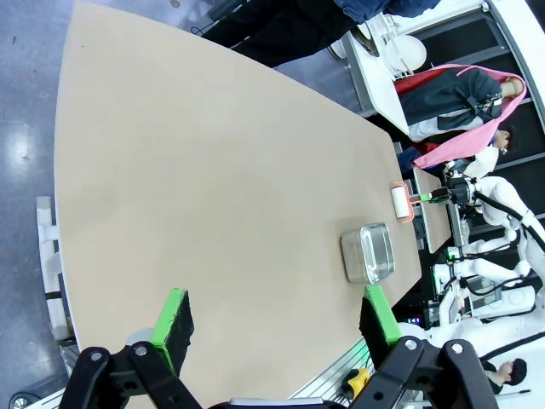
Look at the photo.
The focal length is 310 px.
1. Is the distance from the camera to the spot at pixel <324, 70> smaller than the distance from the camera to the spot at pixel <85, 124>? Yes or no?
No.
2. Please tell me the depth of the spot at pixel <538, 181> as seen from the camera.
~3.41 m.
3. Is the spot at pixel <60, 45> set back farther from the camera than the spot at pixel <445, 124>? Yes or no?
No.
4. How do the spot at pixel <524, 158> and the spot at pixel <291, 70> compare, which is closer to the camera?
The spot at pixel <291, 70>.
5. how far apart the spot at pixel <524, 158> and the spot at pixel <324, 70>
~3.38 m.
